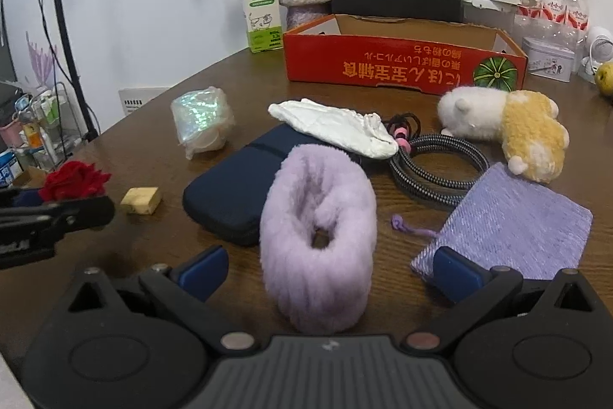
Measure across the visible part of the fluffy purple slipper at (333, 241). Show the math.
Real size ≈ 5.0 cm
Edge pixels: (260, 232), (374, 247)
Size in the image = √((374 − 260)² + (247 − 232)²) = 115 px
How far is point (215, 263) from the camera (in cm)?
11.9
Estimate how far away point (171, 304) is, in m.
0.07
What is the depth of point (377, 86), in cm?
40.4
